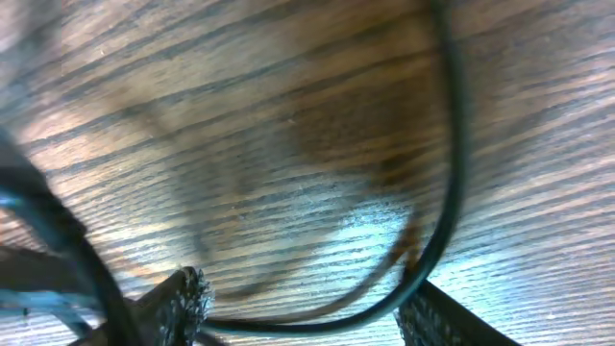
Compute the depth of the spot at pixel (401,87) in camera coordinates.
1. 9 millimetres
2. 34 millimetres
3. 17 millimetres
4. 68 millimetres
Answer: 4
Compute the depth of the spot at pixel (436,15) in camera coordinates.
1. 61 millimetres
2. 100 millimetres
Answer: 1
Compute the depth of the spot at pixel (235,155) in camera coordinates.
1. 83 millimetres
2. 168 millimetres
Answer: 1
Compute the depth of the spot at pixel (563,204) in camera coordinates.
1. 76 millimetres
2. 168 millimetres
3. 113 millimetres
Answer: 1
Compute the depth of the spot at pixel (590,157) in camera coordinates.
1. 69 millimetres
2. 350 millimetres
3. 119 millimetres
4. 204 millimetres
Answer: 1
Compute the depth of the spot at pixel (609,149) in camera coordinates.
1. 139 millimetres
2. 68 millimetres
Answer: 2
